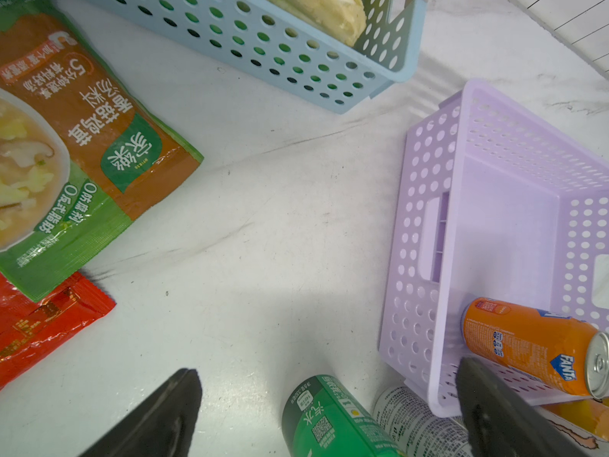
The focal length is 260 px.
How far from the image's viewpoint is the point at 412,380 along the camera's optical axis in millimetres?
206

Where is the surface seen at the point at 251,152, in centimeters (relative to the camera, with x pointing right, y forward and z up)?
(-4.4, 22.1, 6.0)

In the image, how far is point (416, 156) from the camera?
25.9cm

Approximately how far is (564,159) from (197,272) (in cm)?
40.2

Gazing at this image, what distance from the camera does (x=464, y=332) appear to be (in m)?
0.29

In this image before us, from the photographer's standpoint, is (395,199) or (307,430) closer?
(307,430)

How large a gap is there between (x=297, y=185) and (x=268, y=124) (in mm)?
55

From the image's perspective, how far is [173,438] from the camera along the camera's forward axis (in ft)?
0.27

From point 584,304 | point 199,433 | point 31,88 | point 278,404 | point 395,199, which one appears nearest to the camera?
point 31,88

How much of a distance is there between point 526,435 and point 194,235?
0.20 meters

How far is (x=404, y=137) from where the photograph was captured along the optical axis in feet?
0.92

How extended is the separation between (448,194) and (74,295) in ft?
0.89

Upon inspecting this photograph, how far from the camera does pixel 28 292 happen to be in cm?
15.4

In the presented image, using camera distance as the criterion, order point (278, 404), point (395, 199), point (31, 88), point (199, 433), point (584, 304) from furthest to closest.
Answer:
point (584, 304)
point (395, 199)
point (278, 404)
point (199, 433)
point (31, 88)

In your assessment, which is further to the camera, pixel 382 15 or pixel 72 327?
pixel 382 15

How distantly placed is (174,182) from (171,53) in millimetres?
93

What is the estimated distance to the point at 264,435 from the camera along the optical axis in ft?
0.74

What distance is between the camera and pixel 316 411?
0.639ft

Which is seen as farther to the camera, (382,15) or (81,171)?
(382,15)

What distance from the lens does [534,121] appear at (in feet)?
0.77

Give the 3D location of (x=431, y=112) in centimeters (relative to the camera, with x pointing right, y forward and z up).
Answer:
(14.8, 29.6, 12.6)

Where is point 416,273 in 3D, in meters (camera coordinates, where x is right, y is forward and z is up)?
(0.100, 0.226, -0.037)

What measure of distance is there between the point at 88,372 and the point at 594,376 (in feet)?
1.28
